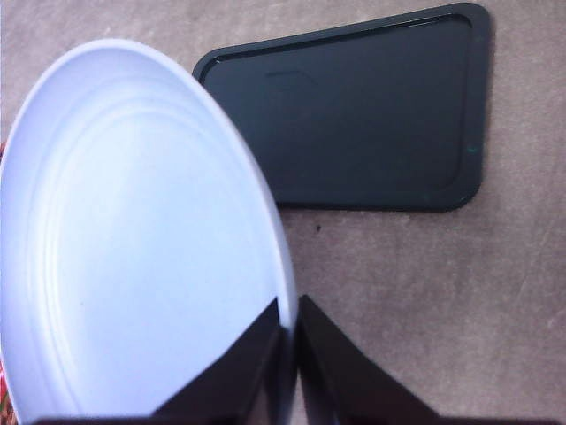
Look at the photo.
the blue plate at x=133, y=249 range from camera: 18 centimeters
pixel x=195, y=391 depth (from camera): 7 centimeters
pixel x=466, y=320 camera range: 22 centimeters
